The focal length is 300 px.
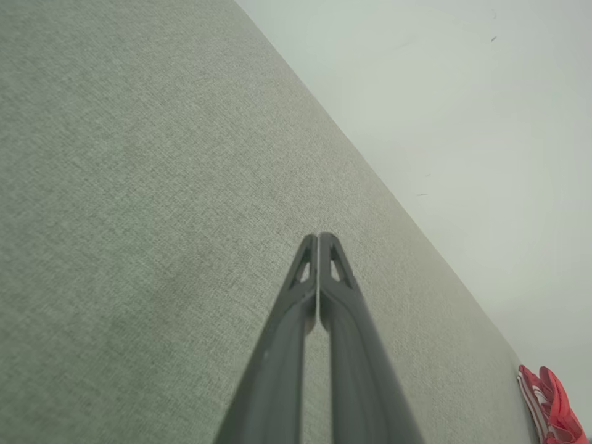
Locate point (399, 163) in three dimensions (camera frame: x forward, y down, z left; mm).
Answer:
(620, -124, -218)

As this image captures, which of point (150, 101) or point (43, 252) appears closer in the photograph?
point (43, 252)

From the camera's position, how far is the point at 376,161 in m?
0.629

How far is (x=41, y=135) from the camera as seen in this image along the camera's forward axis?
0.468ft

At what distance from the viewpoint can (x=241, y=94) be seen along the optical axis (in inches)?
10.72

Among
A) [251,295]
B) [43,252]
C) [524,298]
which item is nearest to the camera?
[43,252]

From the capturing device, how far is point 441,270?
0.452 meters

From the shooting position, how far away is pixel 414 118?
0.567 m

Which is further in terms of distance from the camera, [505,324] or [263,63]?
[505,324]

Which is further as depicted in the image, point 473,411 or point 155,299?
point 473,411

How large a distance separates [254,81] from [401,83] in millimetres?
352

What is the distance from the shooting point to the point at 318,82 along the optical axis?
1.892 feet

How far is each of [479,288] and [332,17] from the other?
27.65 inches

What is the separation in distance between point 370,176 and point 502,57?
0.325 meters

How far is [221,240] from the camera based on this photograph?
0.180 metres

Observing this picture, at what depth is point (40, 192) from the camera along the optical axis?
0.433 ft

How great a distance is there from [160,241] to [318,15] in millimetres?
526

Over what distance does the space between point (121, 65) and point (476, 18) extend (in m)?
0.533

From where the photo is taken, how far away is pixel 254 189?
0.722ft

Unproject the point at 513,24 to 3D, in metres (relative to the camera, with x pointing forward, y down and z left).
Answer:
(0.452, -0.316, -0.345)

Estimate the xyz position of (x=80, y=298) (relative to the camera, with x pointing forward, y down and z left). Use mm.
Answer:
(125, 32, 89)

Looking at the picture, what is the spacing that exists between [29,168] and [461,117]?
616 millimetres

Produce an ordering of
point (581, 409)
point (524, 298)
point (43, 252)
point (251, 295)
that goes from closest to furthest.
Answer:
point (43, 252) < point (251, 295) < point (524, 298) < point (581, 409)
